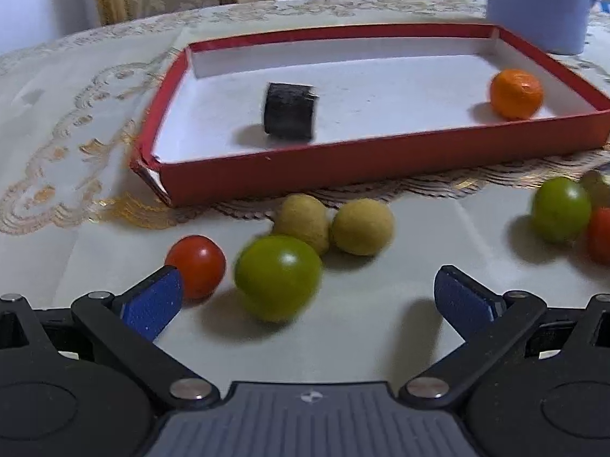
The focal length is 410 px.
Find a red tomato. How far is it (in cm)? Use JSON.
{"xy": [197, 265], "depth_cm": 15.4}
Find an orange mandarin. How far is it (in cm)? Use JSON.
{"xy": [516, 94], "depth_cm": 25.7}
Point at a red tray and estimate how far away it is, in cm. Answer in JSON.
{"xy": [368, 154], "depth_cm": 20.6}
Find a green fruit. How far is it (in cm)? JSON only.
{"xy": [278, 277], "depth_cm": 14.5}
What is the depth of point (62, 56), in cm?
48.7
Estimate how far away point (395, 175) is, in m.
0.22
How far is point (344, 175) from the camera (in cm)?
21.4
